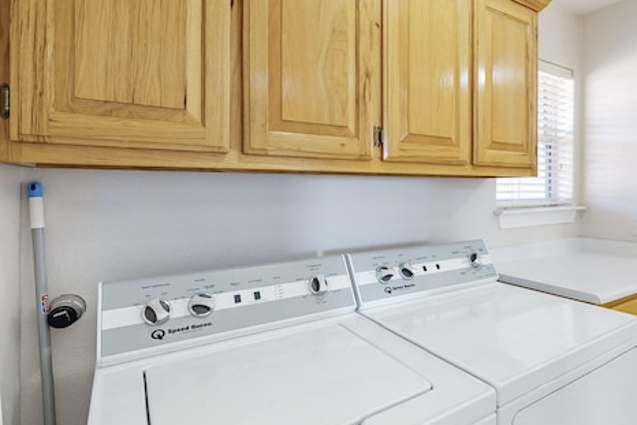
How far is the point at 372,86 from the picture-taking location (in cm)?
119

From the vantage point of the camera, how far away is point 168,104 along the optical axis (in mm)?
942

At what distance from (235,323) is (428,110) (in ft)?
3.06

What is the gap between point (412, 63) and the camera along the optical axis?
4.10ft

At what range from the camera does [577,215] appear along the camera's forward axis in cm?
243

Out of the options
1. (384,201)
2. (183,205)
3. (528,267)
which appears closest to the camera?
(183,205)

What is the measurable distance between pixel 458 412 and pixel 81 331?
3.47 feet

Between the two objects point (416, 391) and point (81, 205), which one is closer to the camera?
point (416, 391)

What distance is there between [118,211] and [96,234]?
8cm

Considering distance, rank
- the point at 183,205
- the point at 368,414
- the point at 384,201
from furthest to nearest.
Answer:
the point at 384,201, the point at 183,205, the point at 368,414

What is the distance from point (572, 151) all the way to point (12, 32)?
2.82 m

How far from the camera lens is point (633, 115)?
83.8 inches

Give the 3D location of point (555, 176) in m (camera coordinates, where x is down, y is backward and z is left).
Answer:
(-0.24, -2.38, -1.59)

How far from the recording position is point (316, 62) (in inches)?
43.3

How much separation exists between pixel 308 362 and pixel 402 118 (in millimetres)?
803

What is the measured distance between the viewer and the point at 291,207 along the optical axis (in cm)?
146

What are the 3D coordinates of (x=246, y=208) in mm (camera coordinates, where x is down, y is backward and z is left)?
(-19, -1392, 245)

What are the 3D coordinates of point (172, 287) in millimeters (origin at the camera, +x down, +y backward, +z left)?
(203, -1128, 394)

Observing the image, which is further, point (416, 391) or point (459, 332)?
point (459, 332)

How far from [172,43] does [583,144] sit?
8.64ft

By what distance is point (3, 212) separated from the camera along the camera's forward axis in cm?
101

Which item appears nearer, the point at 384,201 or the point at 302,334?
the point at 302,334

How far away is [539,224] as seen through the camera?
2213 mm
